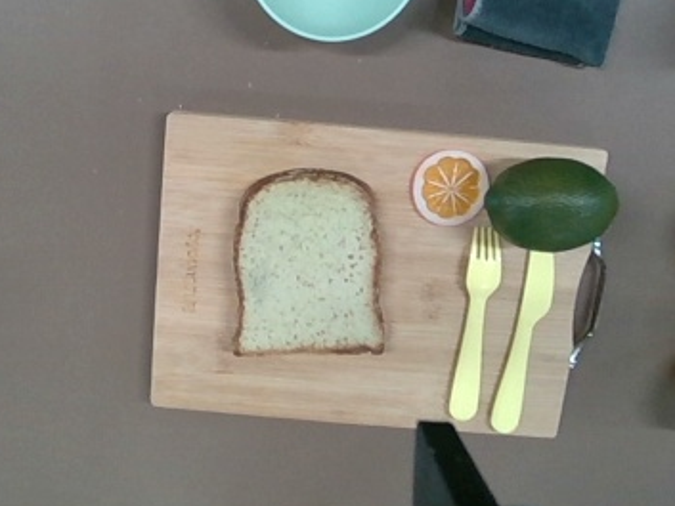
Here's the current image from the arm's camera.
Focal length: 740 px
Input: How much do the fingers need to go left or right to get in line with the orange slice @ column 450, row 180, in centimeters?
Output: 16 to the right
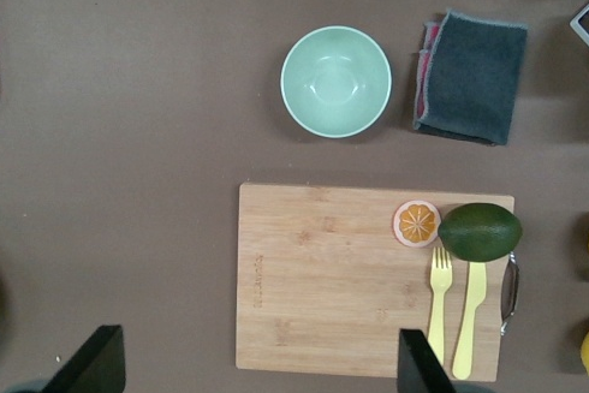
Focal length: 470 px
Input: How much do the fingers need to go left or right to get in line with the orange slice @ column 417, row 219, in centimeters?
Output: 16 to the right
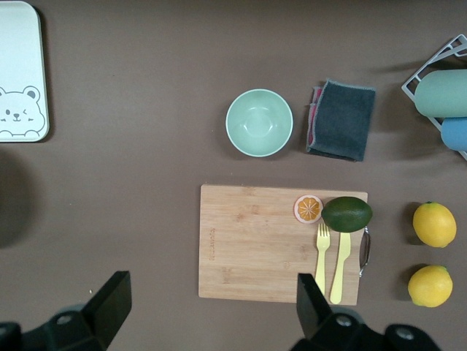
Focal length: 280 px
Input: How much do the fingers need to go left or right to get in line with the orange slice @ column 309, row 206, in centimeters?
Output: 16 to the right
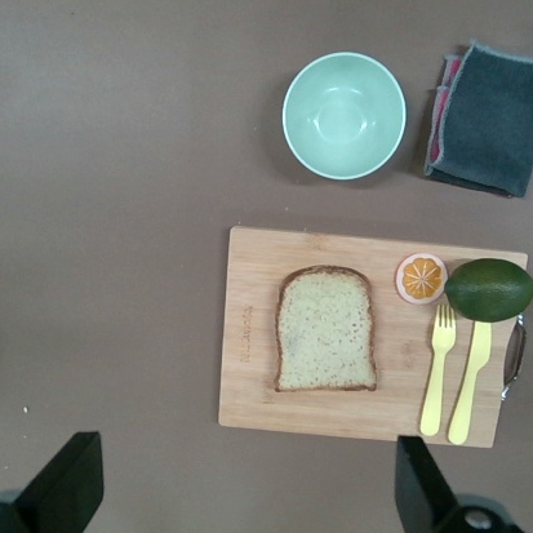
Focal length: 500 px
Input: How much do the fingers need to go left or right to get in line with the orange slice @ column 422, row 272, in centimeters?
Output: 16 to the right
